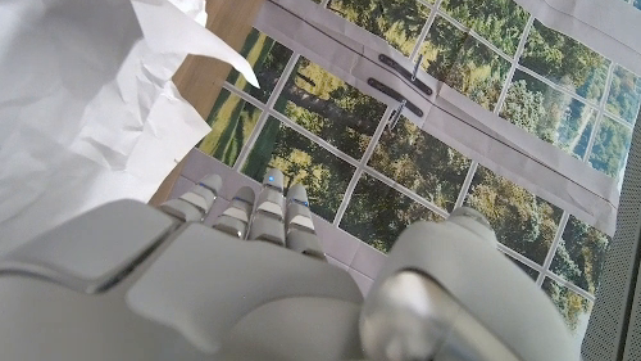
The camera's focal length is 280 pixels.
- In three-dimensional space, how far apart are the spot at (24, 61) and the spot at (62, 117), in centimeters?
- about 4.7 centimeters
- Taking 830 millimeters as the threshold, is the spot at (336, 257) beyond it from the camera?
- no
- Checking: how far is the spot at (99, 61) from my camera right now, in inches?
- about 6.9 inches
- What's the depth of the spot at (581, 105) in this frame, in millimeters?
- about 599 millimeters
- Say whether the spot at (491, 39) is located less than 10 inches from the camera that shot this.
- no
